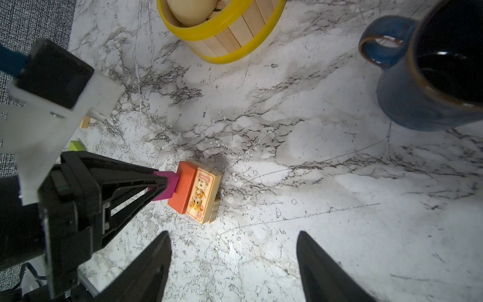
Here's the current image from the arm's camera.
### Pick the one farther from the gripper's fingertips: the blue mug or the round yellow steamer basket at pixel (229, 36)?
the round yellow steamer basket

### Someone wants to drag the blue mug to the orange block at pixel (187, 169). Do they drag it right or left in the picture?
left

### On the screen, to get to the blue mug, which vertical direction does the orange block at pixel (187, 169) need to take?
up

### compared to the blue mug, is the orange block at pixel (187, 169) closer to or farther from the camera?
farther

